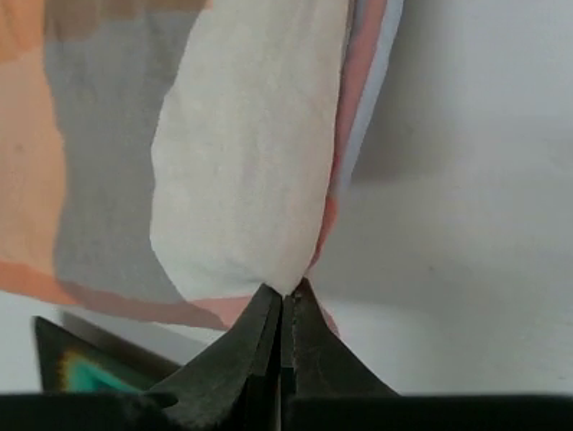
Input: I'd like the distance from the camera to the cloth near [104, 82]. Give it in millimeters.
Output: Close to 287 millimeters.
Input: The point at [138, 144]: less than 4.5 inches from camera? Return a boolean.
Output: False
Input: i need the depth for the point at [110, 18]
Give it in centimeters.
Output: Somewhere near 27.2 centimeters.
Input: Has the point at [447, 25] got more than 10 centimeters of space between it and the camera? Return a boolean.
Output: True
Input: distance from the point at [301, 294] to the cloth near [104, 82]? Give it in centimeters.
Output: Looks like 20.2 centimeters.
